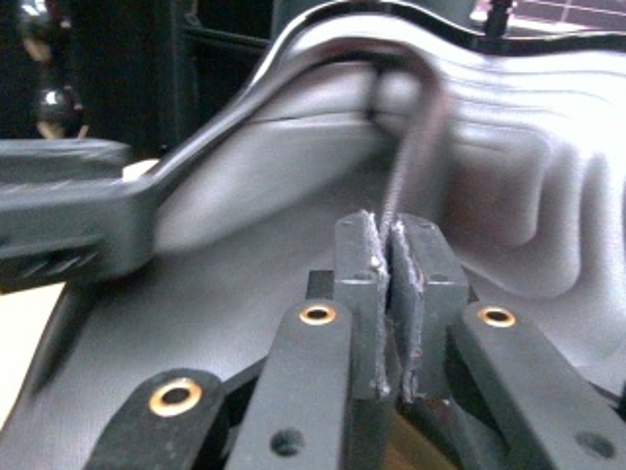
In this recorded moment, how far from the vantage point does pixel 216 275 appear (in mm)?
153

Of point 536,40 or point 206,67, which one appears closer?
point 536,40

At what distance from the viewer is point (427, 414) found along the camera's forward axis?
118mm

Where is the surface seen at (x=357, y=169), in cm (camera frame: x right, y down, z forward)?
(1.9, -2.7, 17.7)

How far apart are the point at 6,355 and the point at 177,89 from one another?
1259 millimetres

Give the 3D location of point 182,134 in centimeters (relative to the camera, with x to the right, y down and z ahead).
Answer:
(-43.5, -34.1, 147.6)

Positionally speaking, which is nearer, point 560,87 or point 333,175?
point 333,175

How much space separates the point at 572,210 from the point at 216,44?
1.280 metres

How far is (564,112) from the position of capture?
230 mm

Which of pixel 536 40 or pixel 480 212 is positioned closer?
pixel 480 212

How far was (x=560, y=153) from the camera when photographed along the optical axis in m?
0.213

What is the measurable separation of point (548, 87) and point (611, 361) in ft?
0.553

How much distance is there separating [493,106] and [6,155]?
234 millimetres

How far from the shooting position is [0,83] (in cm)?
114.8

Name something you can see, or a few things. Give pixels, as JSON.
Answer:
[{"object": "thin lace", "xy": [407, 161]}]

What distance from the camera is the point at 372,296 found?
0.254 ft

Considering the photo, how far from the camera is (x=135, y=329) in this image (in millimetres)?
133

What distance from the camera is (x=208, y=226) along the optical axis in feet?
0.541
